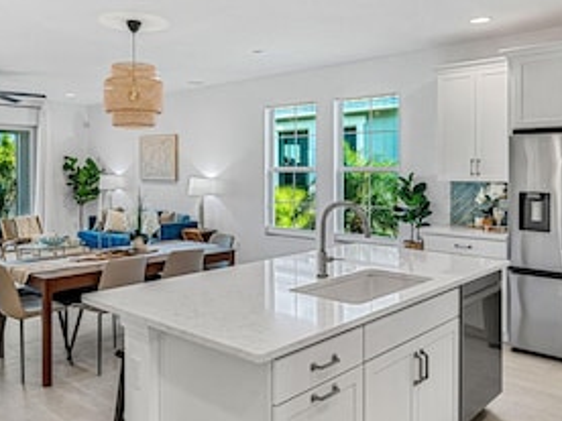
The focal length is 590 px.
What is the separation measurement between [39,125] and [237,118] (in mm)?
3838

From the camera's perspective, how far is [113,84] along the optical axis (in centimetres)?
409

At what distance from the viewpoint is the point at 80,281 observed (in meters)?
4.10

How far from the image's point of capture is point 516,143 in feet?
14.6

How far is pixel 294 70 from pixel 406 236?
2352mm

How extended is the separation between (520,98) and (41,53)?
4398 mm

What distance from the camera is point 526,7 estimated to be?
4190 mm

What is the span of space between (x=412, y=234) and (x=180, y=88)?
4066mm

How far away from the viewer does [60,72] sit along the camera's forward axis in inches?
265

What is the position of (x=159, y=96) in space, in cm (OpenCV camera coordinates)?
(-91, -86, 428)

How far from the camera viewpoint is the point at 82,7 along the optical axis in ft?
13.2

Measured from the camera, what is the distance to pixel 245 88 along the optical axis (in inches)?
293

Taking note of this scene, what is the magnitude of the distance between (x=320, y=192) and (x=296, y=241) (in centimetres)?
69

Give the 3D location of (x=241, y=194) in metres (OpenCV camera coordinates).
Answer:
(-0.53, -0.23, 7.58)

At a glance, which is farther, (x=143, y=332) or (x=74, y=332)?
(x=74, y=332)

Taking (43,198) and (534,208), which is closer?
(534,208)

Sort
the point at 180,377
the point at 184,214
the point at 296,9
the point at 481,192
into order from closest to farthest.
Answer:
the point at 180,377 → the point at 296,9 → the point at 481,192 → the point at 184,214

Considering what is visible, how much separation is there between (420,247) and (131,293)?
3.36 m

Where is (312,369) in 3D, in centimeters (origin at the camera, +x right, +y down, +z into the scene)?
(10, 52, 199)

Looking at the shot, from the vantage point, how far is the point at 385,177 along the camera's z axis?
624cm

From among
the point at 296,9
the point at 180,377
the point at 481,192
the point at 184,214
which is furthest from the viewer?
the point at 184,214

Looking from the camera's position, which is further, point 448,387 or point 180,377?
point 448,387

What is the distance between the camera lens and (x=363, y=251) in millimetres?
3598
